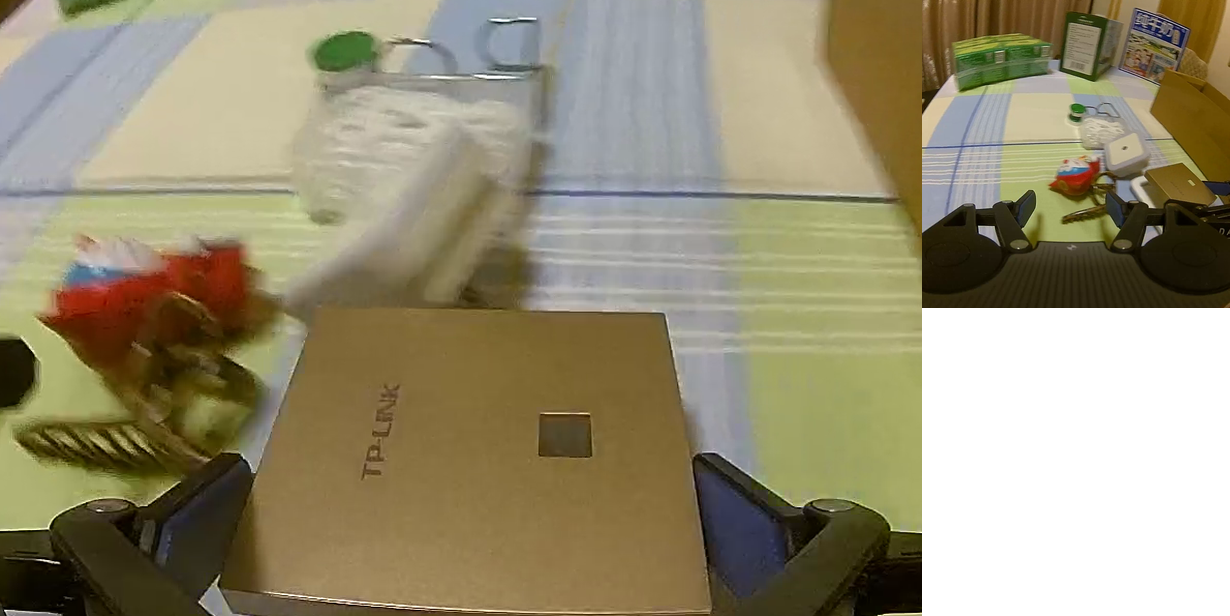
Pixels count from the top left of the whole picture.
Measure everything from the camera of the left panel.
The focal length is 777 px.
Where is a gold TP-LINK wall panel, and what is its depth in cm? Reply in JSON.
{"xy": [481, 443], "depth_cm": 13.6}
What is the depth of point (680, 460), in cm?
13.2
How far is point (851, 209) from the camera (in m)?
0.26
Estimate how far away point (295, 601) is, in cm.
11.2
